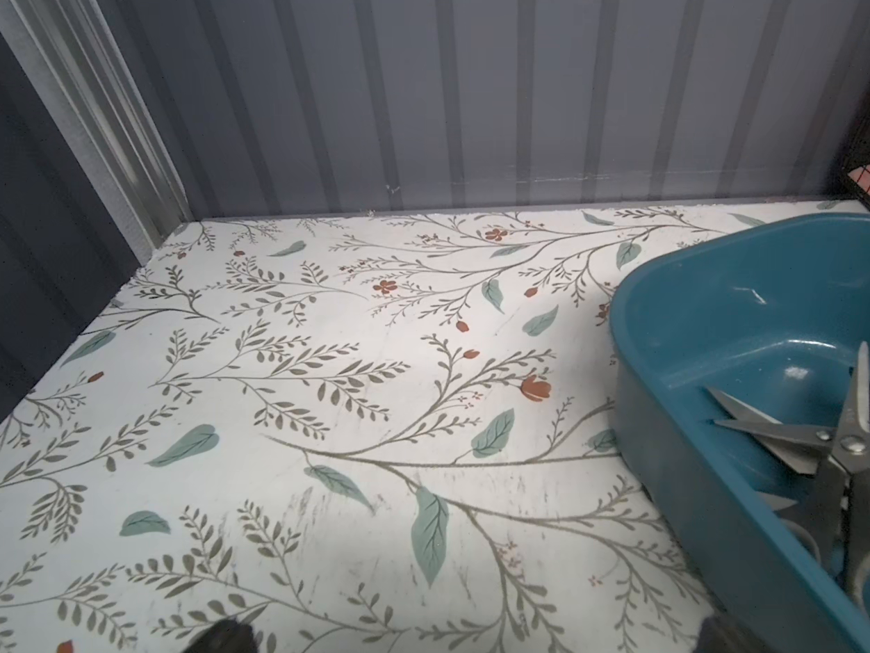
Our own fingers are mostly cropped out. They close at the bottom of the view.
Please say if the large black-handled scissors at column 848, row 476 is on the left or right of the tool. right
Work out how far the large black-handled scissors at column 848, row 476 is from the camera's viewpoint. roughly 7.0 inches
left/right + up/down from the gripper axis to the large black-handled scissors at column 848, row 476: right by 5.6 inches, down by 0.9 inches
